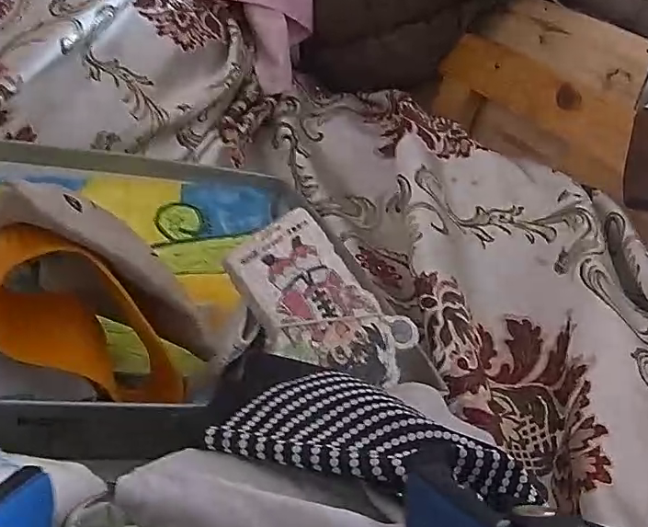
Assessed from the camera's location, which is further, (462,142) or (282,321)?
(462,142)

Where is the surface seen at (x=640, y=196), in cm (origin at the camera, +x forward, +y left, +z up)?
(51.3, -25.6, 5.7)

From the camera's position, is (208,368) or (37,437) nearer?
(37,437)

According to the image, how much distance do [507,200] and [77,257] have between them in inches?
13.83

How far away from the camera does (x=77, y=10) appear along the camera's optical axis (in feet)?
1.700

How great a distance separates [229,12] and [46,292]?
20.17 inches

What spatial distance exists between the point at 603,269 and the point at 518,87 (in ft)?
0.997

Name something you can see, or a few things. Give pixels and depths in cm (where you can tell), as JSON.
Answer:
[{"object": "cartoon card", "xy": [304, 294], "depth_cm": 30.7}, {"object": "grey tray", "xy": [122, 414], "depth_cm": 23.4}, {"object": "dotted navy cloth", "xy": [361, 431]}, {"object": "orange-lined cap", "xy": [85, 312], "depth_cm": 26.7}]

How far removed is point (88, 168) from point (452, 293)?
0.845ft

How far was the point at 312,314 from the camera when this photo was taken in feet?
1.003

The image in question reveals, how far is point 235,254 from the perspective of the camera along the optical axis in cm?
29.8

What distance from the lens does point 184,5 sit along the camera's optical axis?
2.048 ft

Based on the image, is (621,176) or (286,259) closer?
(286,259)

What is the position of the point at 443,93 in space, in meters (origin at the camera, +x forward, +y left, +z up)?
(0.734, -0.134, 0.187)

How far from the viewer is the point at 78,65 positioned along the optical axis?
50.8cm

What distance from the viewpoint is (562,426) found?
0.339 meters

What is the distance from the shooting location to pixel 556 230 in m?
0.474

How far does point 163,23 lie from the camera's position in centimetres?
58.8
